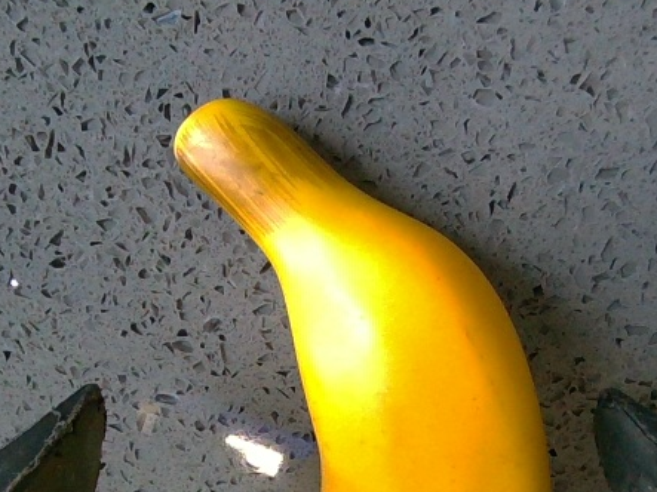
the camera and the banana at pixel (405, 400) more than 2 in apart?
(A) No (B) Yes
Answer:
(B)
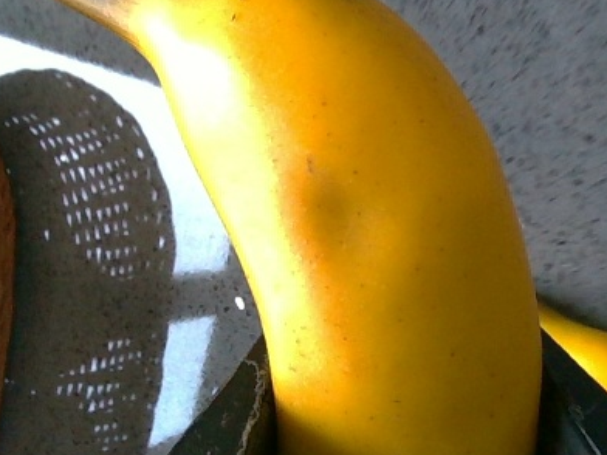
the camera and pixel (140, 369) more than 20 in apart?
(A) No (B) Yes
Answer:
(A)
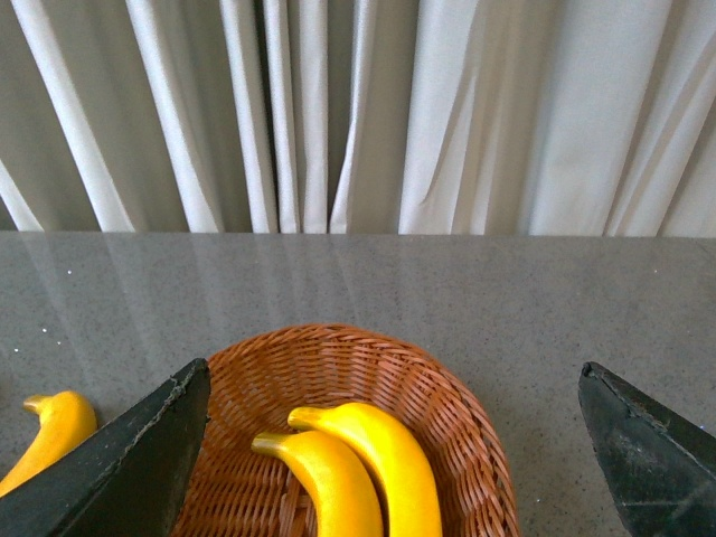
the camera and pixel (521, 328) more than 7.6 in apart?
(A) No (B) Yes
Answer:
(B)
